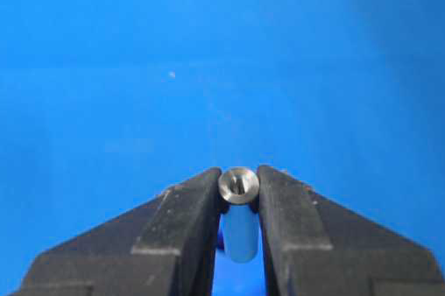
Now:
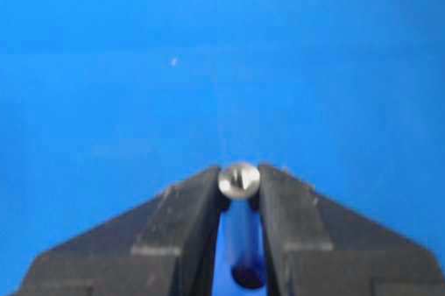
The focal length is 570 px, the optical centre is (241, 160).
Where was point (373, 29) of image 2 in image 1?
[348, 92]
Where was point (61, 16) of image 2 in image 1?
[107, 80]
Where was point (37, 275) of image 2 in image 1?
on the gripper
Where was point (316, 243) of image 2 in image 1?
on the gripper
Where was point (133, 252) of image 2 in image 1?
on the gripper
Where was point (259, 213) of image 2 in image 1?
moved
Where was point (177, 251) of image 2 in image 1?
on the gripper
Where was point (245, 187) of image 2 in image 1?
moved
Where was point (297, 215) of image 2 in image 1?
on the gripper
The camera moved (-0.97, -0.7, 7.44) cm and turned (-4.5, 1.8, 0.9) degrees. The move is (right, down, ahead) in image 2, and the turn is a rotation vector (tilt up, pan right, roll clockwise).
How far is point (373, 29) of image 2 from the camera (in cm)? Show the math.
Match in image 1: (348, 92)
Lens distortion: small
Corrected for the turn = (348, 92) rotated by (4.5, -1.8, -0.9) degrees = (329, 45)
Shift in x = 329 - 373 = -44 px
Pixels from centre = 329 - 241 = 88 px
Depth = (focal length × move right - pixels from centre × move ahead) / shift = (570 × (-0.97) - 88 × 7.44) / (-44) = (-552.9 - 654.72) / (-44) = -1207.62 / (-44) = 27.4 cm
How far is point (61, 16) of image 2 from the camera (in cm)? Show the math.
Match in image 1: (107, 80)
Lens distortion: small
Corrected for the turn = (107, 80) rotated by (4.5, -1.8, -0.9) degrees = (84, 35)
Shift in x = 84 - 61 = 23 px
Pixels from centre = 84 - 241 = -157 px
Depth = (focal length × move right - pixels from centre × move ahead) / shift = (570 × (-0.97) - (-157) × 7.44) / 23 = (-552.9 - (-1168.08)) / 23 = 615.18 / 23 = 26.7 cm
